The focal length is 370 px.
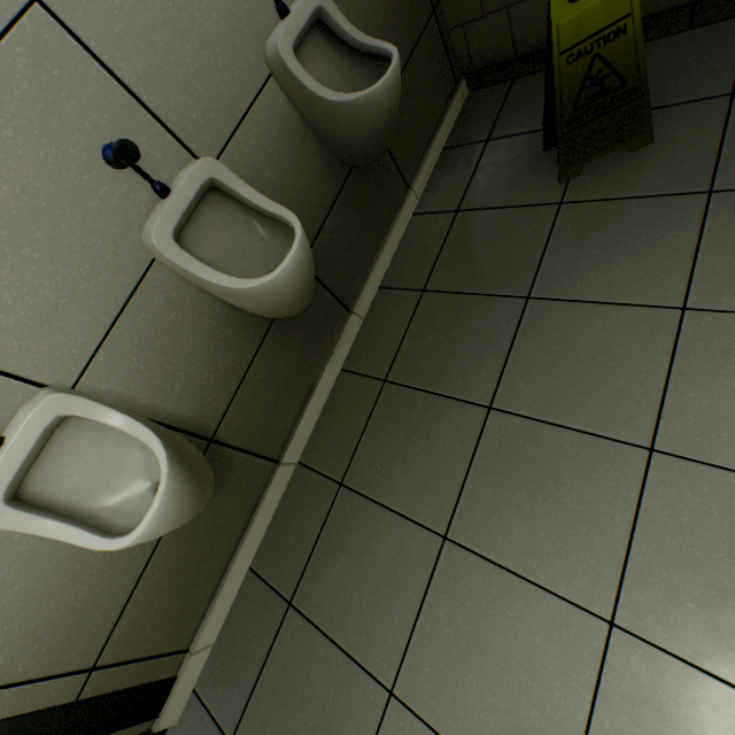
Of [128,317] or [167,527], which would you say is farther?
[128,317]

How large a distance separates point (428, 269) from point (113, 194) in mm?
1330

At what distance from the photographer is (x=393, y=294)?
75.8 inches

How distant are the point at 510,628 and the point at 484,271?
1.37 meters

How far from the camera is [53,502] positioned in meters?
1.03

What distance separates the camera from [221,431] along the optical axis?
1.44 m

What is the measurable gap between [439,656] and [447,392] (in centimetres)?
90

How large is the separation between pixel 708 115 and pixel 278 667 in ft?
9.01

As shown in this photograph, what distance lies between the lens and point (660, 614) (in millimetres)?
958

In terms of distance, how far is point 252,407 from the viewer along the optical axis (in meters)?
1.53

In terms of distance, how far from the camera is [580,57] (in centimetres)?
134

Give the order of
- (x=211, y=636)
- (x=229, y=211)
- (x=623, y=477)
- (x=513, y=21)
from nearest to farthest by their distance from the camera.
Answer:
(x=623, y=477) < (x=229, y=211) < (x=211, y=636) < (x=513, y=21)

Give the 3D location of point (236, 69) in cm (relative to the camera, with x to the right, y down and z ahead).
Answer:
(-44, -99, 122)

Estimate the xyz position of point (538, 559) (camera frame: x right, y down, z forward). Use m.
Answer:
(0.53, 0.60, 1.14)

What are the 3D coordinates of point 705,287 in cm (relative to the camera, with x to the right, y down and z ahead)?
(113, -27, 122)

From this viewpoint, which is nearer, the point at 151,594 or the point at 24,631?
the point at 24,631

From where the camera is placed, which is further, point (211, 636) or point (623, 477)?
point (211, 636)

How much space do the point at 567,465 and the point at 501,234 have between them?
109 cm

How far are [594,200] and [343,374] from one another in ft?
4.44

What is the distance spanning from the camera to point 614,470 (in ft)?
3.73

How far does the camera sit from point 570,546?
1112 mm

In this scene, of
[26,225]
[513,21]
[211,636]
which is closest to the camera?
[26,225]

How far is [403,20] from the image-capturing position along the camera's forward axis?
180cm
